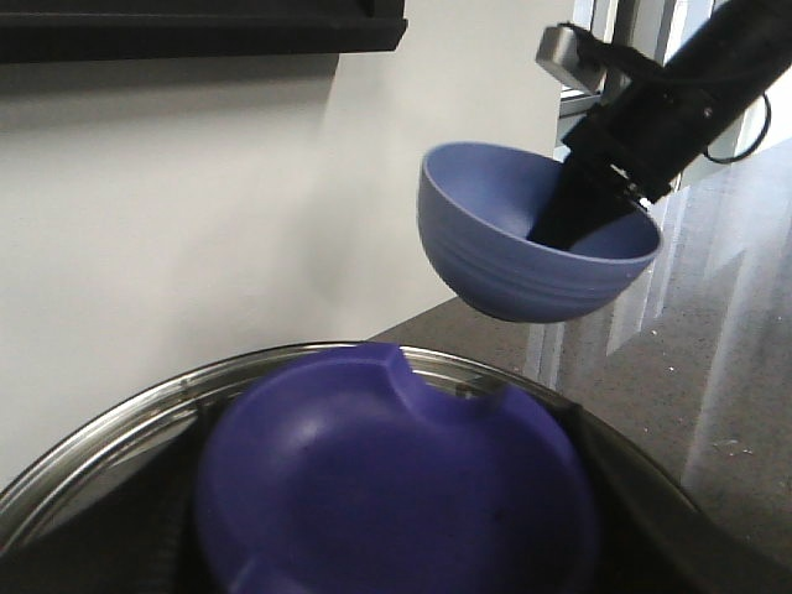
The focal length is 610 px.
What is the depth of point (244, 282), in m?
0.508
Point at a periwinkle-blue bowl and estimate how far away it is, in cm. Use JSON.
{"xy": [483, 192], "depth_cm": 40.7}
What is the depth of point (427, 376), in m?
0.191
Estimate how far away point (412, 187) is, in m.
0.616
